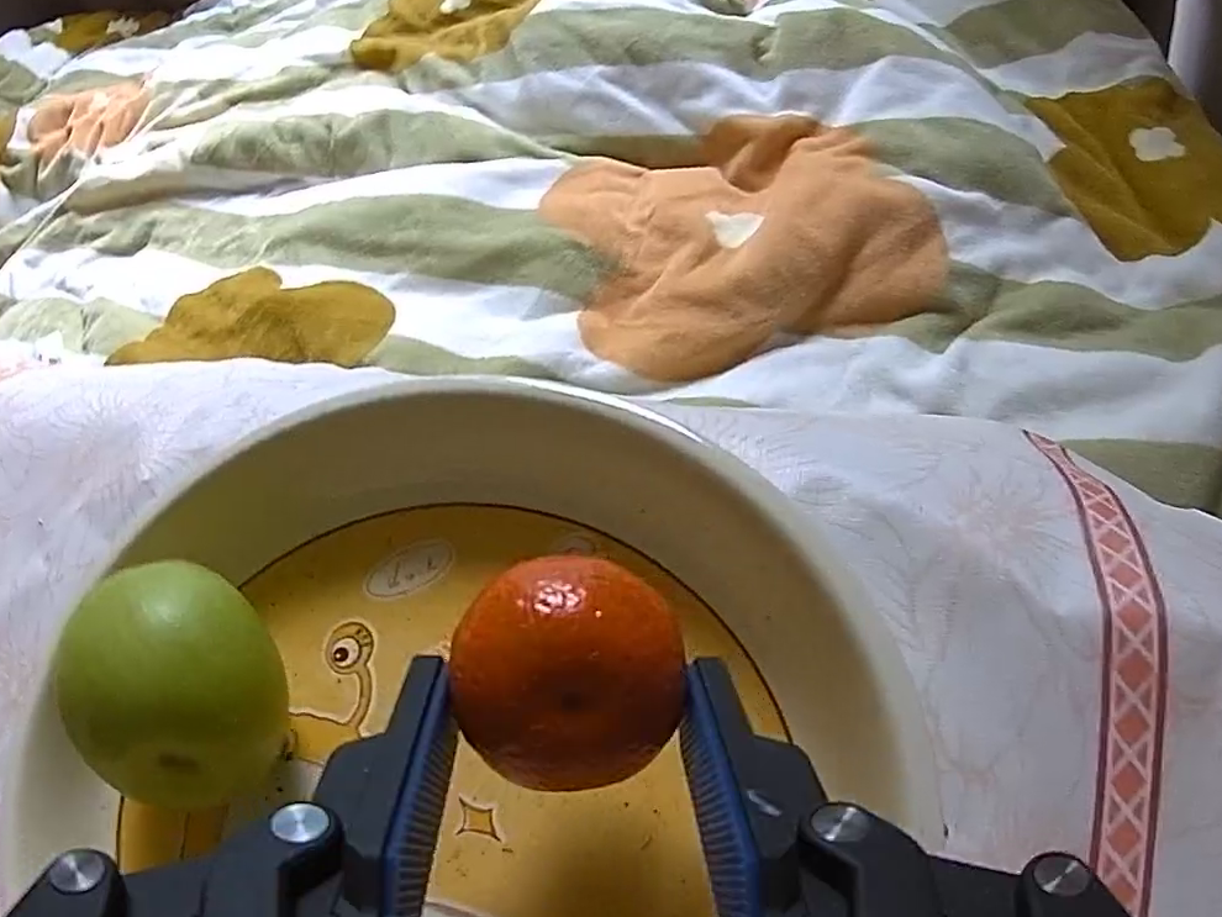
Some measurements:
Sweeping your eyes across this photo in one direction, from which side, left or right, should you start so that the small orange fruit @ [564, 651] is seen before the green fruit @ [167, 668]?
Right
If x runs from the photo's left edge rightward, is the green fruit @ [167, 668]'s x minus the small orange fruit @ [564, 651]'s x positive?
No
